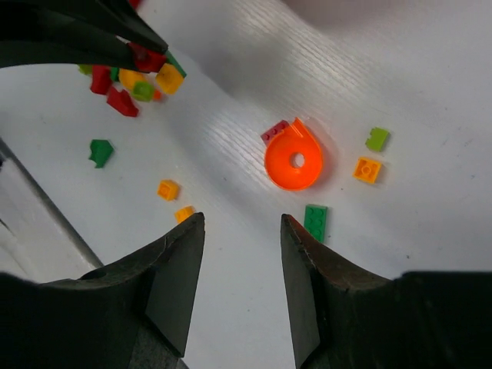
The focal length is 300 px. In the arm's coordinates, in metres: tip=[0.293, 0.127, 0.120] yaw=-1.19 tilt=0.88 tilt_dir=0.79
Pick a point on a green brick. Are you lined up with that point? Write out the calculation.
Green brick: at (315, 215)
Going straight down, the gripper lands at: (306, 193)
Gap right in the image ≈ 0.011 m
Gap up in the image ≈ -0.016 m
Image right, in the arm's axes = (cos(yaw), sin(yaw)) = (cos(-1.19), sin(-1.19)) = (0.372, -0.928)
Image up, in the arm's axes = (-sin(yaw), cos(yaw)) = (0.928, 0.372)
Move = gap right × image right + gap up × image up = 0.011 × (0.372, -0.928) + (-0.016) × (0.928, 0.372) = (-0.011, -0.016) m
New position = tip + move = (0.293, 0.127) + (-0.011, -0.016) = (0.282, 0.111) m
Length of the move = √((-0.011)² + (-0.016)²) = 0.019 m
Lined up (within 0.02 m)? 0.019 < 0.02, so yes
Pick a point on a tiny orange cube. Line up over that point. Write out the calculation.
Tiny orange cube: at (367, 168)
Going straight down, the gripper lands at: (306, 193)
Gap right in the image ≈ 0.048 m
Gap up in the image ≈ 0.023 m
Image right, in the arm's axes = (cos(yaw), sin(yaw)) = (cos(-1.19), sin(-1.19)) = (0.372, -0.928)
Image up, in the arm's axes = (-sin(yaw), cos(yaw)) = (0.928, 0.372)
Move = gap right × image right + gap up × image up = 0.048 × (0.372, -0.928) + 0.023 × (0.928, 0.372) = (0.039, -0.036) m
New position = tip + move = (0.293, 0.127) + (0.039, -0.036) = (0.332, 0.091) m
Length of the move = √(0.039² + (-0.036)²) = 0.053 m
Already lined up (within 0.02 m)? 0.053 ≥ 0.02, so no
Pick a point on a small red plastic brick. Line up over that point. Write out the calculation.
Small red plastic brick: at (118, 99)
Going straight down, the gripper lands at: (306, 193)
Gap right in the image ≈ -0.197 m
Gap up in the image ≈ 0.090 m
Image right, in the arm's axes = (cos(yaw), sin(yaw)) = (cos(-1.19), sin(-1.19)) = (0.372, -0.928)
Image up, in the arm's axes = (-sin(yaw), cos(yaw)) = (0.928, 0.372)
Move = gap right × image right + gap up × image up = -0.197 × (0.372, -0.928) + 0.090 × (0.928, 0.372) = (0.010, 0.216) m
New position = tip + move = (0.293, 0.127) + (0.010, 0.216) = (0.303, 0.343) m
Length of the move = √(0.010² + 0.216²) = 0.216 m
Already lined up (within 0.02 m)? 0.216 ≥ 0.02, so no
